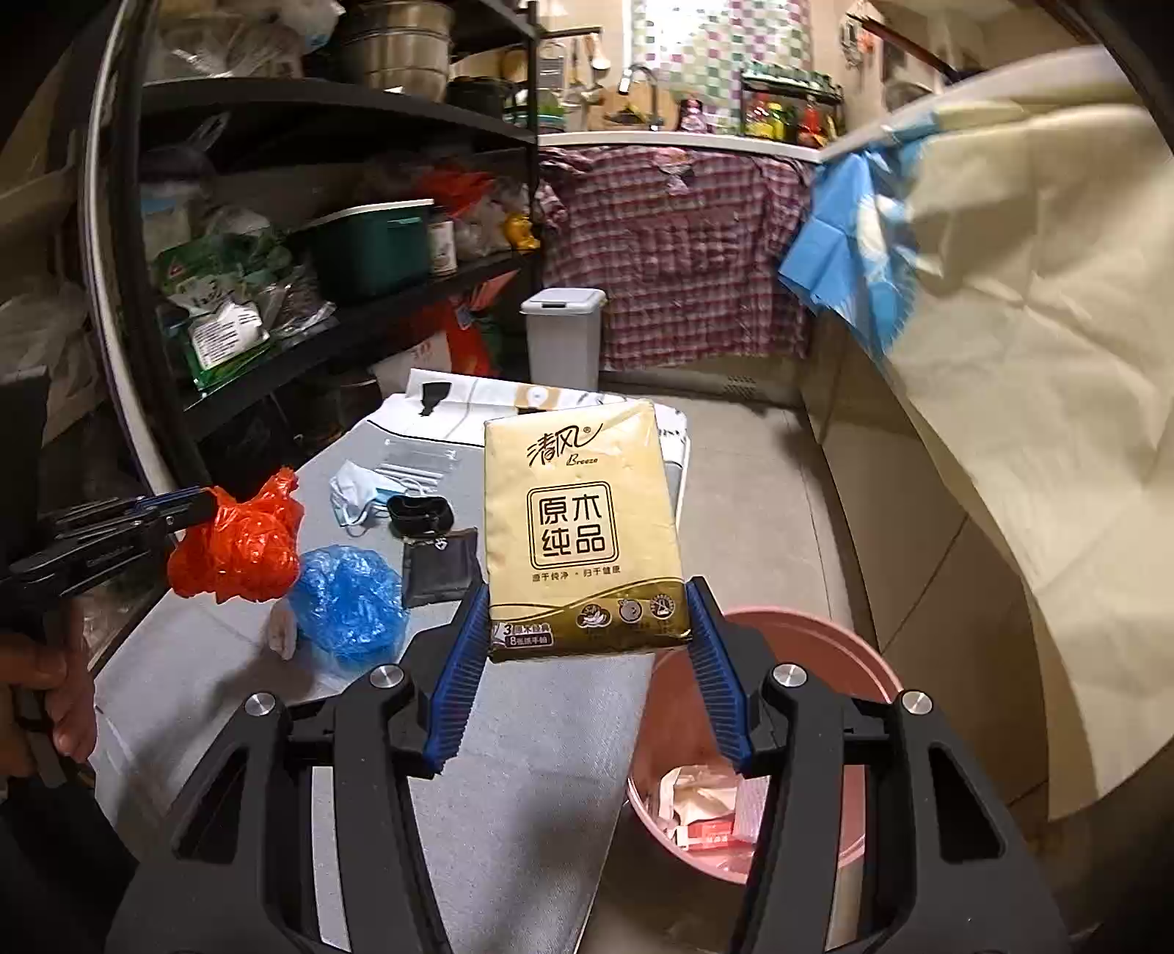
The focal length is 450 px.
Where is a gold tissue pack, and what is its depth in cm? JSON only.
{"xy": [580, 522], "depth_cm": 12.0}
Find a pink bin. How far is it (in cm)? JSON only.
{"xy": [808, 654], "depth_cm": 36.9}
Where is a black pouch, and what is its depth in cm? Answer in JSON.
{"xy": [441, 566], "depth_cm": 37.6}
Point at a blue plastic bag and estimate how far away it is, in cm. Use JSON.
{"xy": [349, 595], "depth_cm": 31.1}
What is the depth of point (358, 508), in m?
0.41
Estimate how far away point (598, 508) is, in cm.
12.1
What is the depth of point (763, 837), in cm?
4.5
